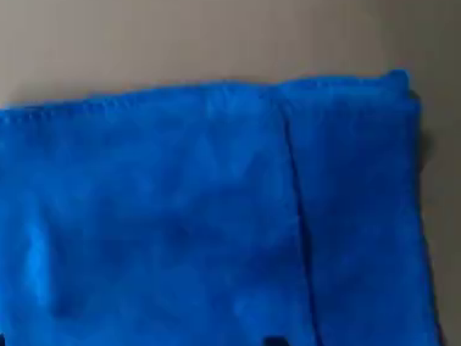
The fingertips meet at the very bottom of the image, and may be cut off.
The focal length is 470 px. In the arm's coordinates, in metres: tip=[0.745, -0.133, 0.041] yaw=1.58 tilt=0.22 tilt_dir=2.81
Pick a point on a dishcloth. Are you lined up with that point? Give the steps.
Dishcloth: at (162, 262)
Where the gripper would land: (135, 333)
Offset right in the image ≈ 0.010 m
Offset up in the image ≈ 0.025 m
Image right, in the arm's axes = (cos(yaw), sin(yaw)) = (cos(1.58), sin(1.58)) = (-0.009, 1.000)
Image up, in the arm's axes = (-sin(yaw), cos(yaw)) = (-1.000, -0.009)
Move = offset right * image right + offset up * image up = 0.010 * (-0.009, 1.000) + 0.025 * (-1.000, -0.009) = (-0.025, 0.010) m
New position = tip + move = (0.745, -0.133) + (-0.025, 0.010) = (0.720, -0.123) m
Length of the move = sqrt((-0.025)^2 + 0.010^2) = 0.027 m
Lined up (within 0.02 m)? 0.027 >= 0.02, so no
